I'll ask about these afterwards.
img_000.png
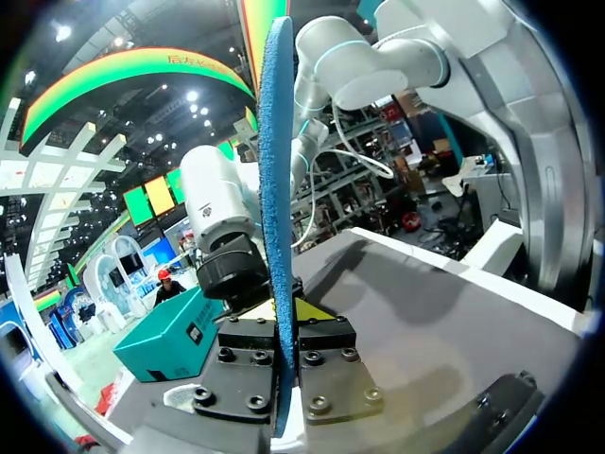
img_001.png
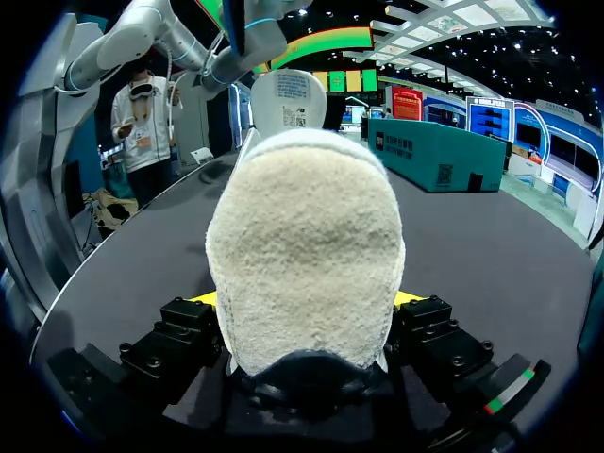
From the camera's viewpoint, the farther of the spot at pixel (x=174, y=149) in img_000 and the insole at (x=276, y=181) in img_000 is the spot at pixel (x=174, y=149) in img_000.
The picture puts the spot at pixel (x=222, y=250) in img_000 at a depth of 24 cm.
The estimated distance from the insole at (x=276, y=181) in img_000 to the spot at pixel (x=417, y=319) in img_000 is 34 cm.
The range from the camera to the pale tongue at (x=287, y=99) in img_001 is 15 cm.
